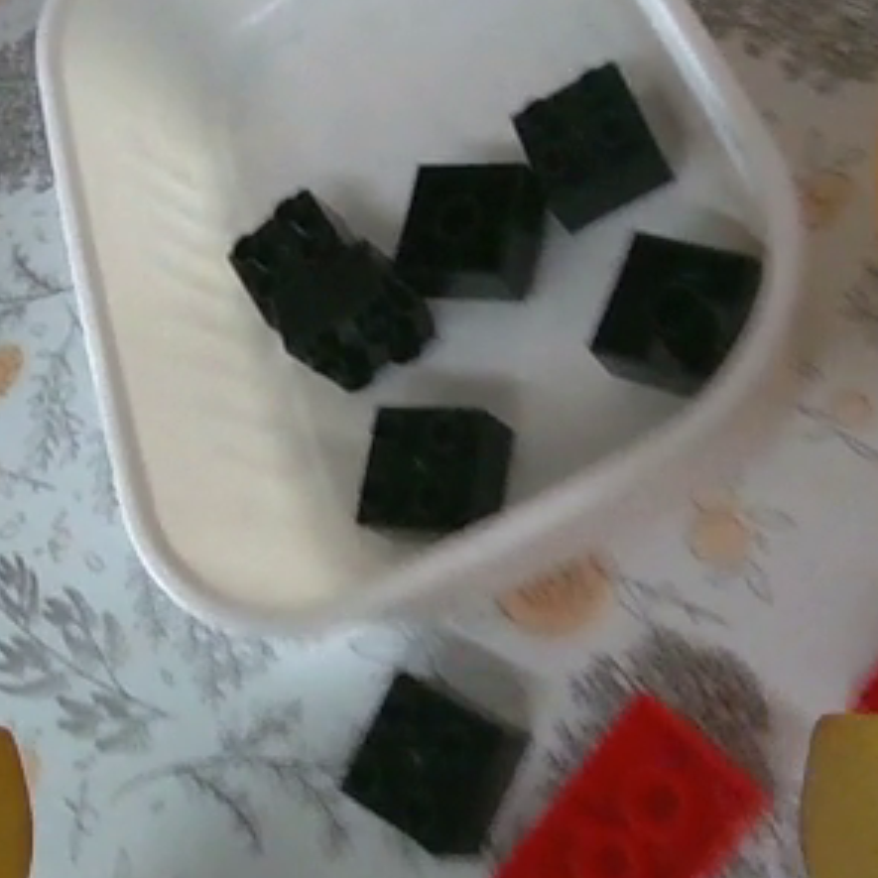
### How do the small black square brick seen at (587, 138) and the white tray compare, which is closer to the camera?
the small black square brick

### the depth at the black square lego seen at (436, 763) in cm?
26.1 cm

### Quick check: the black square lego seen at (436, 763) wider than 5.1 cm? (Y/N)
N

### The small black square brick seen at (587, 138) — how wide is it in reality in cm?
3.0 cm

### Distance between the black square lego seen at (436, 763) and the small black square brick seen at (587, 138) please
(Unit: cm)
15.7 cm

